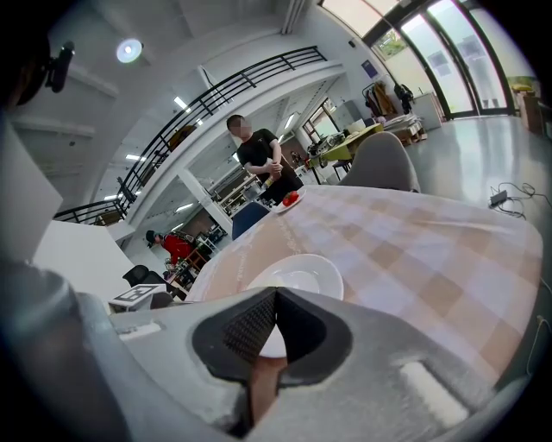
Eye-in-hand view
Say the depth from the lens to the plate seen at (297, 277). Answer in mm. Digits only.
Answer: 185
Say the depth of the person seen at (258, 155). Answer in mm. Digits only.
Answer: 1221
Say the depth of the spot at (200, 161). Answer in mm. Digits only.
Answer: 2988
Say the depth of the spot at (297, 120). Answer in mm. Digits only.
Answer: 4263
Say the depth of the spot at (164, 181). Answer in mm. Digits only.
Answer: 2485
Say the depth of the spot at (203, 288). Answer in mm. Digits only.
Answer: 382
